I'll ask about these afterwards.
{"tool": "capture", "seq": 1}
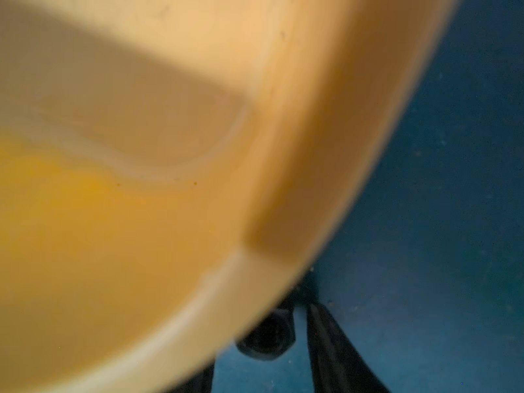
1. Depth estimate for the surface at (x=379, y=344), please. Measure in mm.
~101 mm
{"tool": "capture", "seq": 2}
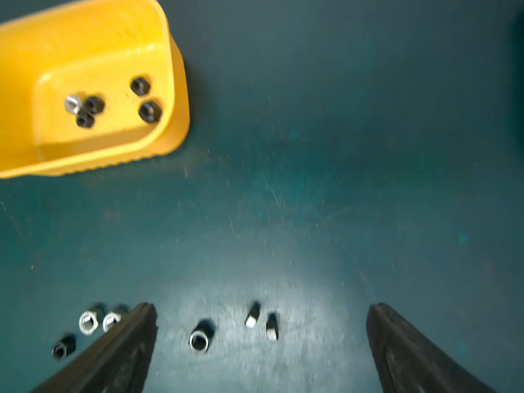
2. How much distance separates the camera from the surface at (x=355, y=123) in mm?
~260 mm
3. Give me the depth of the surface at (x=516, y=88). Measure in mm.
~246 mm
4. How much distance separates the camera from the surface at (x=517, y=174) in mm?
~239 mm
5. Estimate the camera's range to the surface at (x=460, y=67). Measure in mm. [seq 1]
~74 mm
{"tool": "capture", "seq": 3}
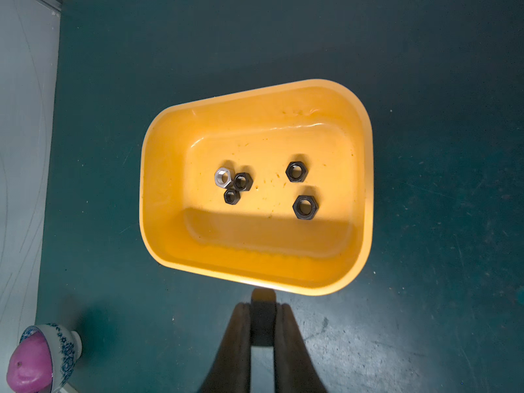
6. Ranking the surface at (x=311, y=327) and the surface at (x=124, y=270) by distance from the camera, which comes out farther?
the surface at (x=124, y=270)
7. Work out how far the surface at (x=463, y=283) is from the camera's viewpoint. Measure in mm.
~193 mm
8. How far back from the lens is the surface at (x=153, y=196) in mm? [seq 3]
~267 mm
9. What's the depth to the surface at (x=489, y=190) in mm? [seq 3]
~188 mm
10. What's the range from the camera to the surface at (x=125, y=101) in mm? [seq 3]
~377 mm
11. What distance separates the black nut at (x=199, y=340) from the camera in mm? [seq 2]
~253 mm
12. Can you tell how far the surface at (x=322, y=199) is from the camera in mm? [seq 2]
~257 mm
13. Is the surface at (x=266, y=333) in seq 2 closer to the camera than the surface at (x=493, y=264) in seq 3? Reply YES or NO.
NO
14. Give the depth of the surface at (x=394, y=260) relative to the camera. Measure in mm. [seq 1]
~91 mm
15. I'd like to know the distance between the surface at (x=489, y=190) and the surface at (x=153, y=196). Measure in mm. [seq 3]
~332 mm
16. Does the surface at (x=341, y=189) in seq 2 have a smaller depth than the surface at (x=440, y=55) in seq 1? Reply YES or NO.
NO
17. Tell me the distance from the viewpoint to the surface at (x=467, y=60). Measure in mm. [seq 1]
~74 mm
